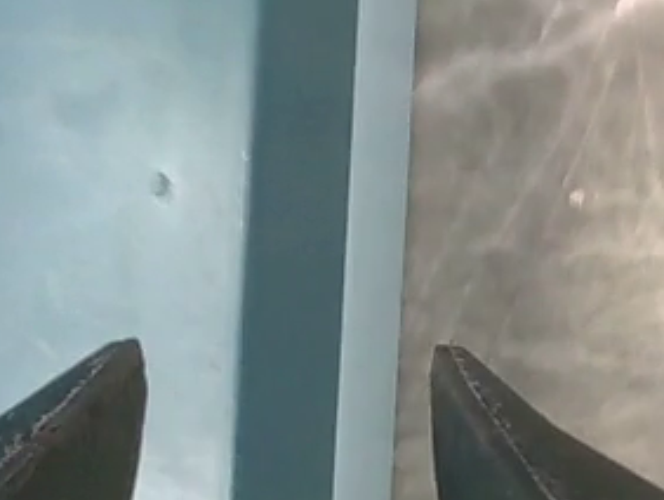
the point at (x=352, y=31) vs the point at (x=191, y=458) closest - the point at (x=191, y=458)
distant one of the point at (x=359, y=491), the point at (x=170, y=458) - the point at (x=359, y=491)
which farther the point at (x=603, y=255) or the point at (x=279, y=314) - the point at (x=603, y=255)
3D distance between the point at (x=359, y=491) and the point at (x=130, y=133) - 15 centimeters
